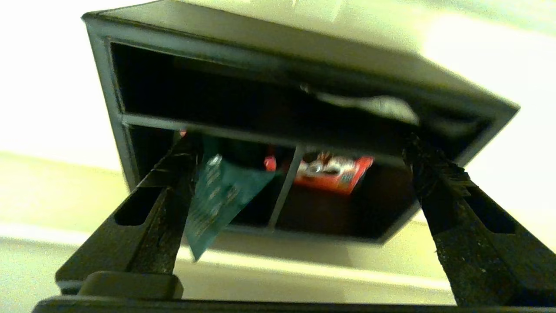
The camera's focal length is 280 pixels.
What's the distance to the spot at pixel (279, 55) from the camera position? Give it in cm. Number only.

10.3

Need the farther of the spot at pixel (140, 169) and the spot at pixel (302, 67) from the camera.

spot at pixel (140, 169)

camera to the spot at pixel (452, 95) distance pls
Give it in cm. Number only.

11.6

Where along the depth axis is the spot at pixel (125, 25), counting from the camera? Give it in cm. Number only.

9.7

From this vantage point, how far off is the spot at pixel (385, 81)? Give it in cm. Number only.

11.1

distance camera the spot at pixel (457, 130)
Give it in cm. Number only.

13.4

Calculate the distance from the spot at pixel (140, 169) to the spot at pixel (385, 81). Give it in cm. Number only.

13.0

